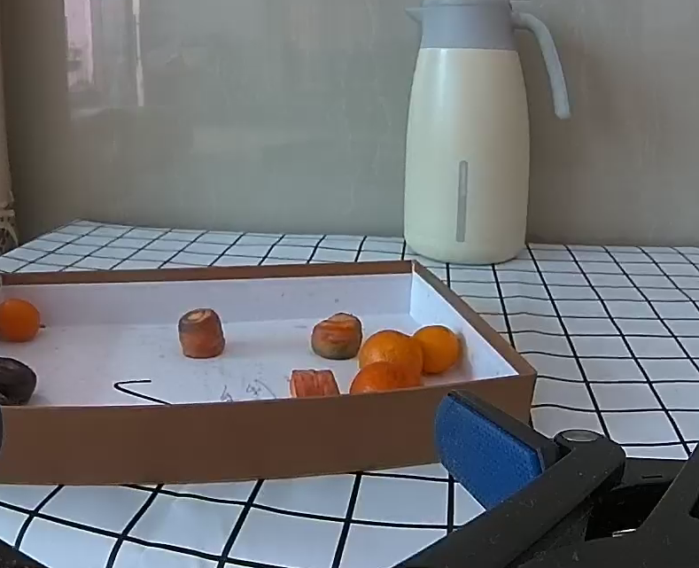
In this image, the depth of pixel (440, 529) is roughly 29 centimetres.
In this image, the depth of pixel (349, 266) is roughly 52 centimetres.
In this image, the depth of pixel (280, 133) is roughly 77 centimetres.
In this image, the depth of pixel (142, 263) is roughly 65 centimetres.
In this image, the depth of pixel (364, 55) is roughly 73 centimetres.
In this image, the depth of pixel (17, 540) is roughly 25 centimetres.
